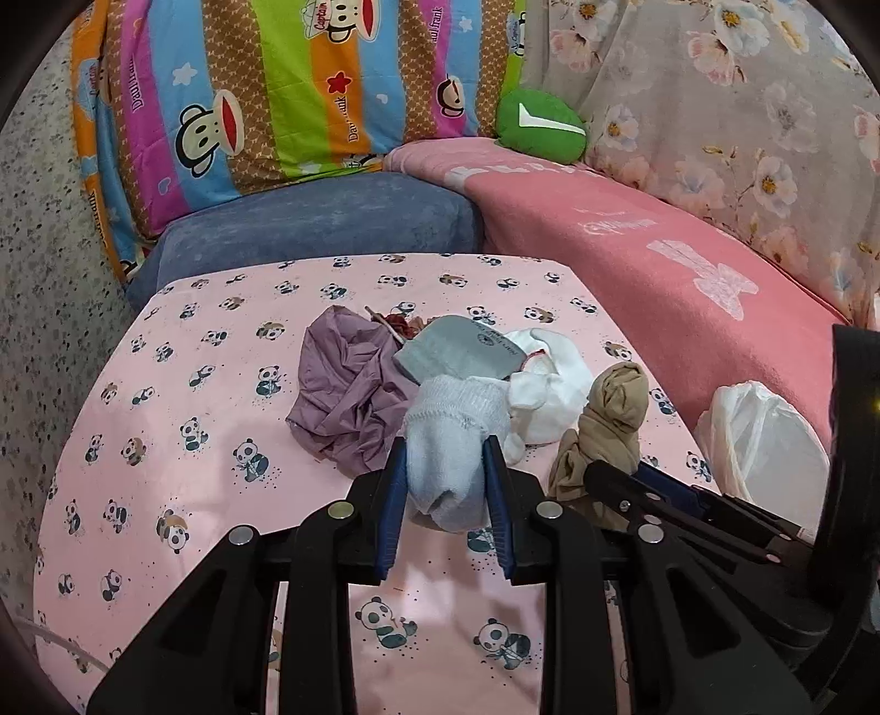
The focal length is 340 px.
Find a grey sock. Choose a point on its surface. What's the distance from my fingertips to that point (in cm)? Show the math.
Where the fingertips would meet: at (447, 449), depth ~ 13.1 cm
Grey sock: at (462, 347), depth ~ 24.7 cm
Ahead = object depth - fingertip depth = 24.7 - 13.1 = 11.6 cm
Right of the fingertips ~ 1.1 cm
Down from the fingertips ~ -4.5 cm
Straight-line distance = sqrt(ahead**2 + right**2 + down**2) = sqrt(11.6**2 + 1.1**2 + (-4.5)**2) = 12.5 cm
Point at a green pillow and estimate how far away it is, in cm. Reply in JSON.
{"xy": [542, 126], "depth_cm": 96.0}
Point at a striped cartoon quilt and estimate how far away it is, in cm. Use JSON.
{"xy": [275, 94], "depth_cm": 54.6}
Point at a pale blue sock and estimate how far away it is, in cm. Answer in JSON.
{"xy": [456, 407], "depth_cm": 11.7}
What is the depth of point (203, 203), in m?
0.622
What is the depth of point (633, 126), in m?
0.801
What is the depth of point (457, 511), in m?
0.109
